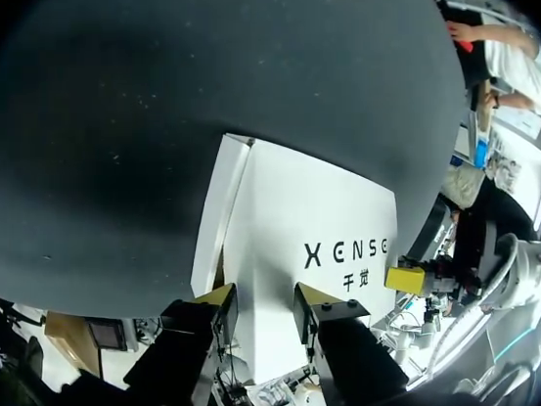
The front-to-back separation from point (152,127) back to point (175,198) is 29 millimetres.
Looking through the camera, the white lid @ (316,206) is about 134 millimetres away.
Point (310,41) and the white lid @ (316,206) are 137 millimetres apart.
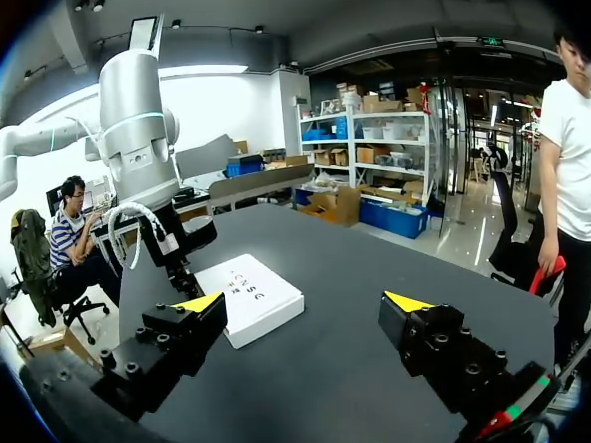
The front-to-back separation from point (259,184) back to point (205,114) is 788 millimetres.
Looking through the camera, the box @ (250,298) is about 329 millimetres away.
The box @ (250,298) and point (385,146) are 2972 millimetres apart.
